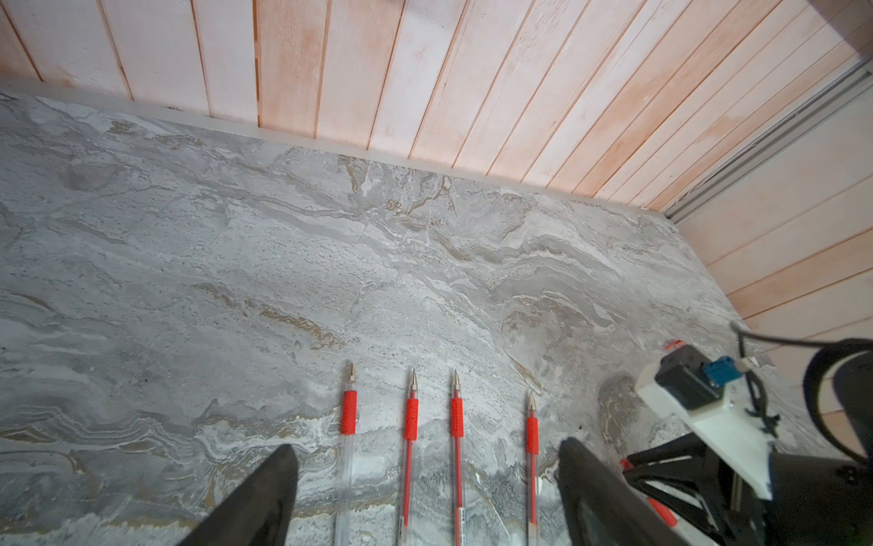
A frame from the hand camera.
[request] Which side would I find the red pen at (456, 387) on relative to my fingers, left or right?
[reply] Right
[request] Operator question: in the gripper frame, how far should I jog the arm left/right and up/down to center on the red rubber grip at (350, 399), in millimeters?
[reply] 60 mm left, 95 mm down
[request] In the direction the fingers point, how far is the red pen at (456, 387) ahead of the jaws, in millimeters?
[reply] Roughly 142 mm
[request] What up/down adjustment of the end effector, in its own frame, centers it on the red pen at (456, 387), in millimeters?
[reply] 118 mm down
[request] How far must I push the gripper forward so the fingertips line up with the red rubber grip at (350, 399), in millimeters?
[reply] Roughly 108 mm
